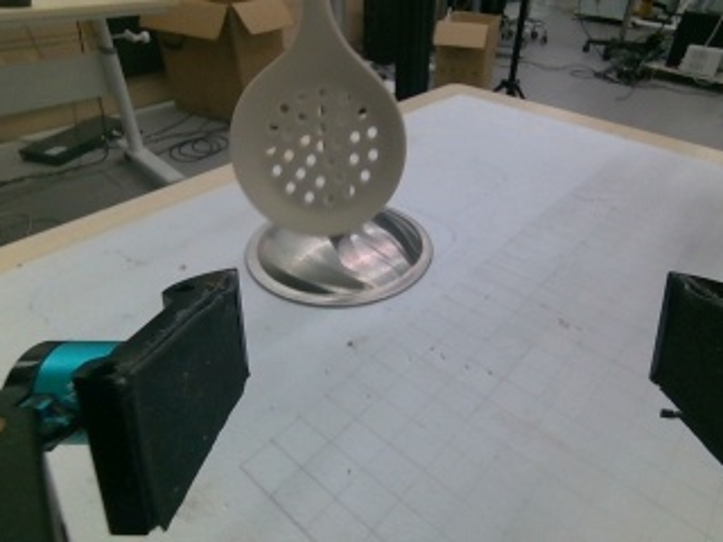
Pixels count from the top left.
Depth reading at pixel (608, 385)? Looks like 0.28 m.
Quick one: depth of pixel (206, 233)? I'd say 0.43 m.
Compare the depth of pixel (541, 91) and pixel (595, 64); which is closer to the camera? Pixel (541, 91) is nearer the lens.
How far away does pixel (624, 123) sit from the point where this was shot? It's about 2.39 m away.
